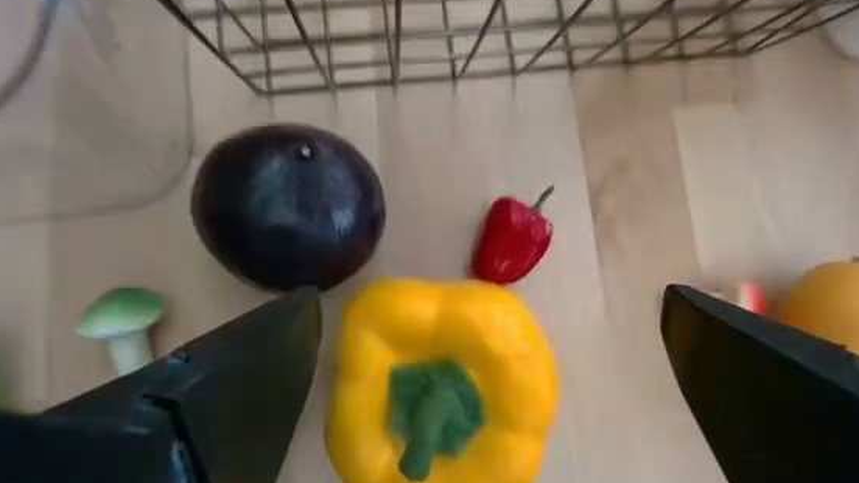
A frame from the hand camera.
(1) If I stand where the camera is, which way do I move my hand to go from the pepper near (x=441, y=388) to the round purple eggplant, left or right?
Solution: left
(2) If the round purple eggplant and the pepper near (x=441, y=388) exchange spots in this image, where does the round purple eggplant sit relative to the pepper near (x=441, y=388), left or right?
Solution: right
